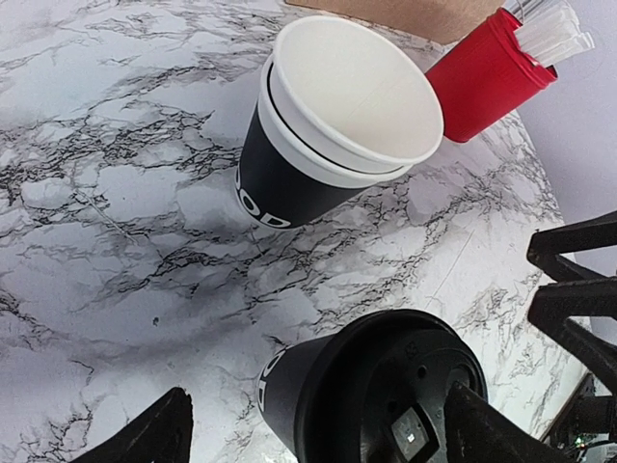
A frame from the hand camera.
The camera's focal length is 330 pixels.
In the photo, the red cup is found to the right of the gripper.
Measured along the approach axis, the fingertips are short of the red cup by 26.8 centimetres.
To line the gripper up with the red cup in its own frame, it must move 12.5 centimetres up.
